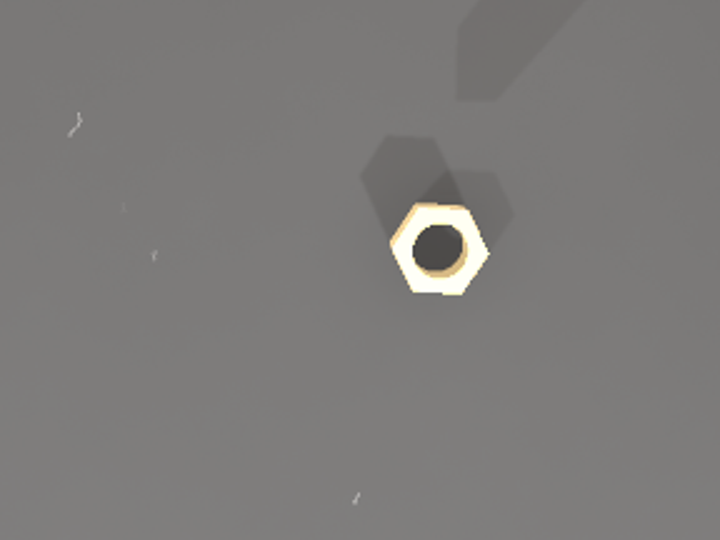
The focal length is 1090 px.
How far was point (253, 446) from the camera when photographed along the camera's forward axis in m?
0.264

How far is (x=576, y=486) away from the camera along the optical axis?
0.877ft

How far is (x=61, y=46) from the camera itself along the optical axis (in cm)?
24.7

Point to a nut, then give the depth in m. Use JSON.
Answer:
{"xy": [461, 268], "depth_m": 0.248}

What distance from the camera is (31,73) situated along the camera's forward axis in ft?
0.814

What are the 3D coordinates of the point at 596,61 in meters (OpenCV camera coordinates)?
(0.054, -0.048, 0.251)

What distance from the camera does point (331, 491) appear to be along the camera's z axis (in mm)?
266

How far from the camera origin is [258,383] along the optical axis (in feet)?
0.856

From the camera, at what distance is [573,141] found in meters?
0.254

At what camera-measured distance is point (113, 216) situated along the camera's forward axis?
254mm
